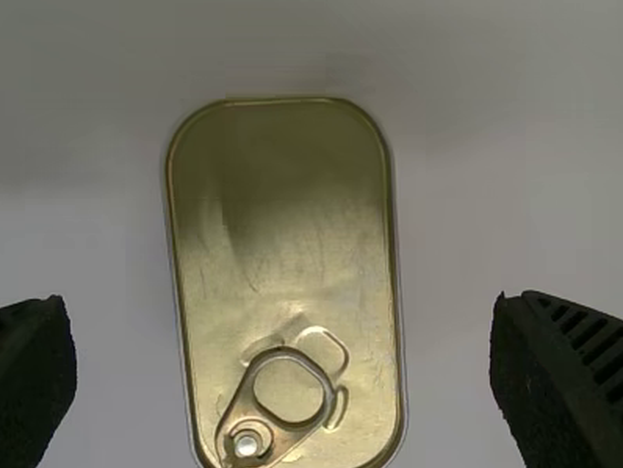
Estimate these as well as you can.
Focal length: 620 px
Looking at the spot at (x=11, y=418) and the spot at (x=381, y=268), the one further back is the spot at (x=381, y=268).
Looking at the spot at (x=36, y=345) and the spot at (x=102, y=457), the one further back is the spot at (x=102, y=457).
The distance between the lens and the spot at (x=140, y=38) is 19.0 centimeters.
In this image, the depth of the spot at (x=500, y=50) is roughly 20.6 centimeters.
